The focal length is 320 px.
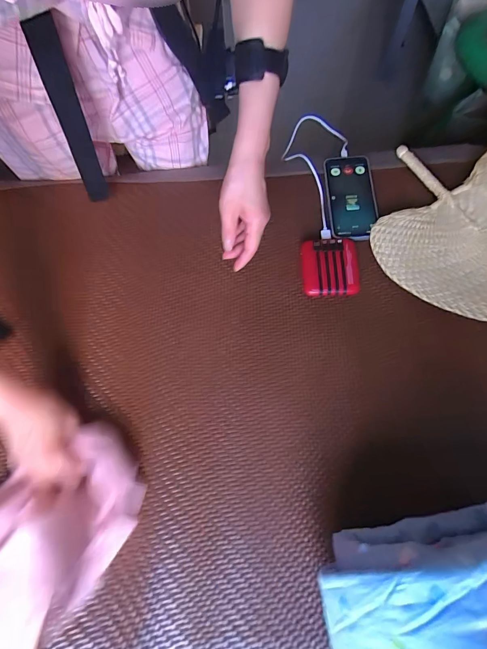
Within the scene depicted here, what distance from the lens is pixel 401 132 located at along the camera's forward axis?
116.8 cm

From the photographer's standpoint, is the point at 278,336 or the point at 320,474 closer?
the point at 320,474

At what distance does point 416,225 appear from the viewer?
1.687 feet

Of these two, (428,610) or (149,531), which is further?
(149,531)

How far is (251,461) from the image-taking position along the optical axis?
1.430 ft

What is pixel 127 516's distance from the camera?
401 mm

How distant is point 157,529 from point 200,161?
2.011 ft

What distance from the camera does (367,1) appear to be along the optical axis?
175.6 centimetres

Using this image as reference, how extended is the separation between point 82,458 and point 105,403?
3.25 inches

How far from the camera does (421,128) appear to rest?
107.5 cm

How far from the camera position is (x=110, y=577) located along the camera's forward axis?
15.71 inches

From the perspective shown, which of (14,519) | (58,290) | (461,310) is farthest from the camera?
(58,290)

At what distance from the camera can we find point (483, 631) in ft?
0.872

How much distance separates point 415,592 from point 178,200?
58.9cm

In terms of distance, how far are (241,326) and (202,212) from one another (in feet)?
0.707

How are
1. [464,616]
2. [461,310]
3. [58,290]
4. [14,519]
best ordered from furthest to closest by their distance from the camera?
[58,290] → [461,310] → [14,519] → [464,616]

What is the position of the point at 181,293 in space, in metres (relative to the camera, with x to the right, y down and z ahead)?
(-0.099, -0.050, 0.515)

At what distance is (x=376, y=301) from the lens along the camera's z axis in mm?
507

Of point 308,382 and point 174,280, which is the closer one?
point 308,382

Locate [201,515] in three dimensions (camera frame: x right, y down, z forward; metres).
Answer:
(-0.053, 0.244, 0.411)

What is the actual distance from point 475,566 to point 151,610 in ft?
1.146

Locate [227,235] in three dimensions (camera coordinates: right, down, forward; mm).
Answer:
(-22, -119, 429)

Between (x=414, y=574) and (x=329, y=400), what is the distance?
210 mm
